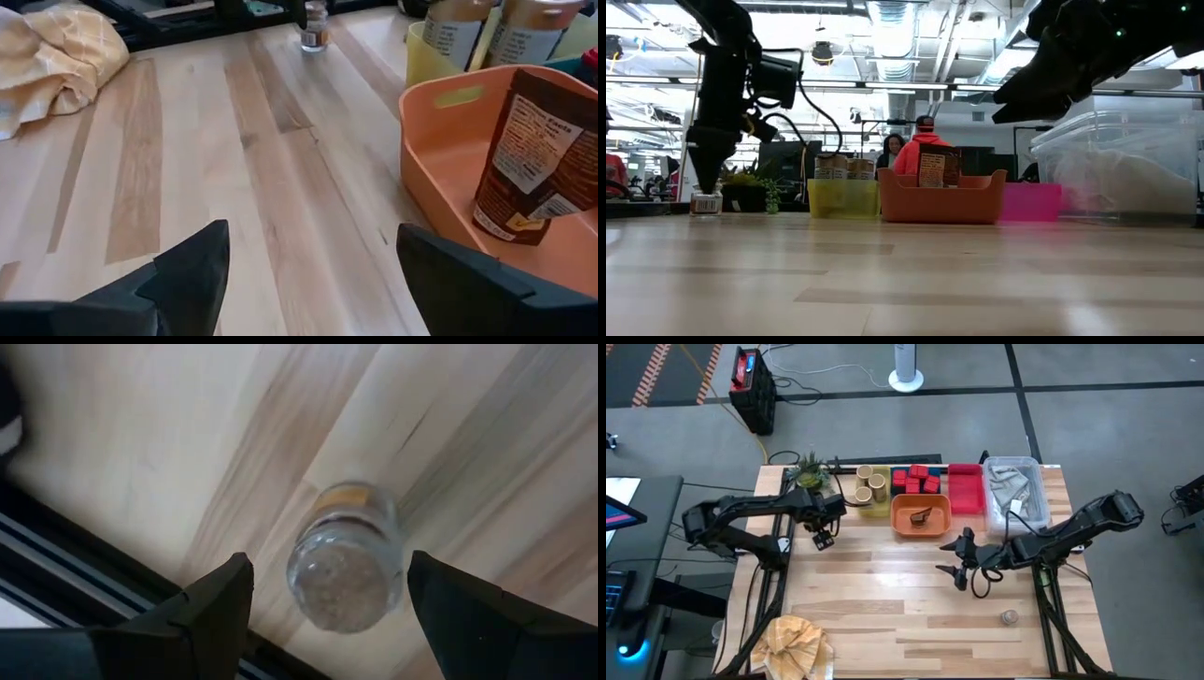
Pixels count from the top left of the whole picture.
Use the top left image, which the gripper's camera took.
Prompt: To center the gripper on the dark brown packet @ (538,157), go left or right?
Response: Right

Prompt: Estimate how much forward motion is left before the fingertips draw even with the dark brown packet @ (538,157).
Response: 3.8 in

